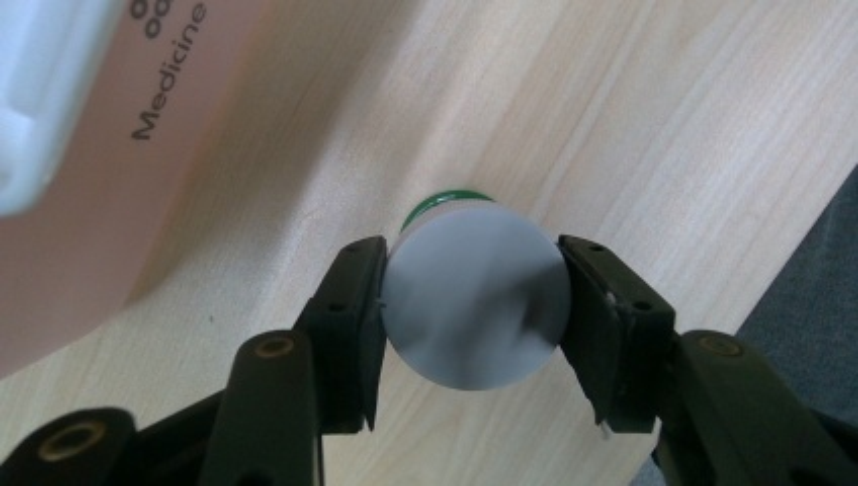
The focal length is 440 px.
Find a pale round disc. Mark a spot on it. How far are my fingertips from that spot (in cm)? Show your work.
Where the fingertips would meet: at (466, 272), depth ≈ 11.4 cm
Pale round disc: at (474, 288), depth ≈ 8.7 cm
Ahead = object depth − fingertip depth = 8.7 − 11.4 = -2.7 cm
Right of the fingertips ≈ -0.1 cm
Down from the fingertips ≈ 0.1 cm
Distance = √(ahead² + right² + down²) = √((-2.7)² + (-0.1)² + 0.1²) = 2.7 cm
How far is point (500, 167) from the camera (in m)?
0.14
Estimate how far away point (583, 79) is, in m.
0.14
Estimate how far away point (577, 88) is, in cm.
13.8
